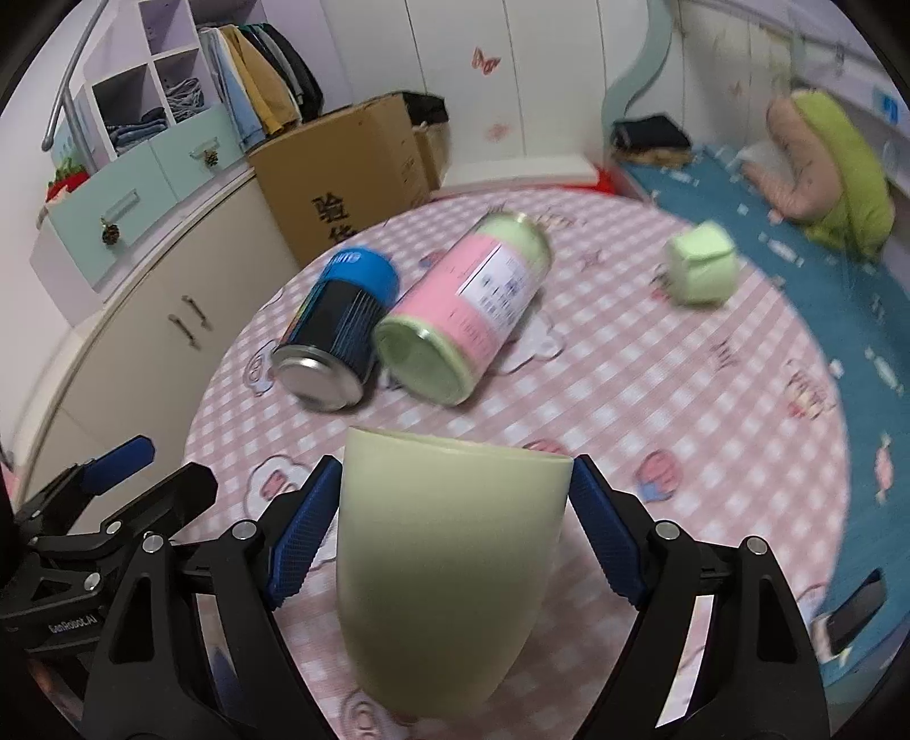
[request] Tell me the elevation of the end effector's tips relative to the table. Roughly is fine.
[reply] The drop is 6 centimetres.
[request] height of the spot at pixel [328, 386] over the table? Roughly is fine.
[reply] Its height is 4 centimetres.
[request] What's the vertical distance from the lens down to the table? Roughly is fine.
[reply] The camera is at 18 centimetres.
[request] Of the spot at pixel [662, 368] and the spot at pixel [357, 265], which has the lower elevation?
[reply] The spot at pixel [662, 368] is lower.
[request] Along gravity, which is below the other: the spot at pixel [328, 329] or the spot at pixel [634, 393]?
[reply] It's the spot at pixel [634, 393].
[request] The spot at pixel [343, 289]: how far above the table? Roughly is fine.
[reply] Its height is 6 centimetres.
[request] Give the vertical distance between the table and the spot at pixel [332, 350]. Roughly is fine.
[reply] It's 5 centimetres up.
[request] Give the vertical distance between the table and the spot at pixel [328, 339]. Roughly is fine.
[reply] It's 6 centimetres up.
